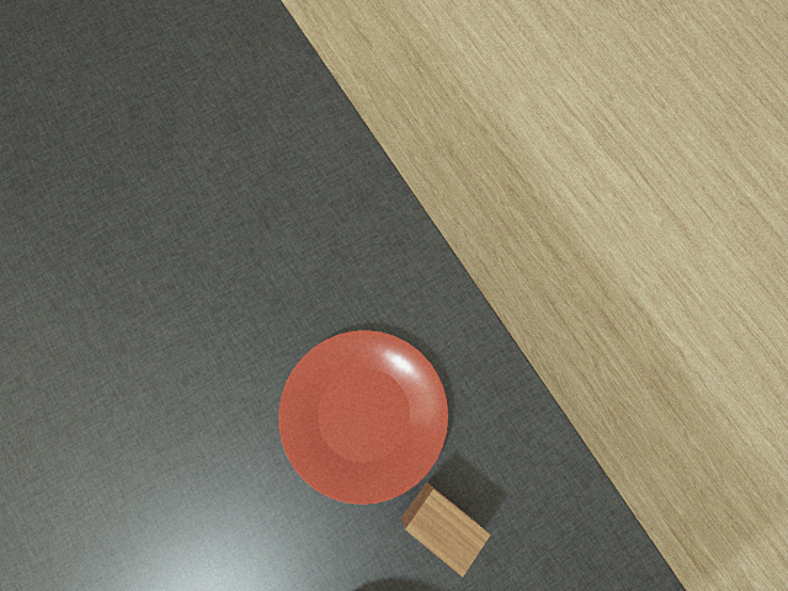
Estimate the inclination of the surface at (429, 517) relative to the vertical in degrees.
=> 90
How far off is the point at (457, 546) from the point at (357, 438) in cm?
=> 11.6
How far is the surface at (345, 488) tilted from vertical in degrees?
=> 69
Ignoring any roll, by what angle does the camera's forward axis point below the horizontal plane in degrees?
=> 75
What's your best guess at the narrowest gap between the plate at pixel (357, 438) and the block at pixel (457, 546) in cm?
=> 0.7
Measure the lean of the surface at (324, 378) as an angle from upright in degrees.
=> 62
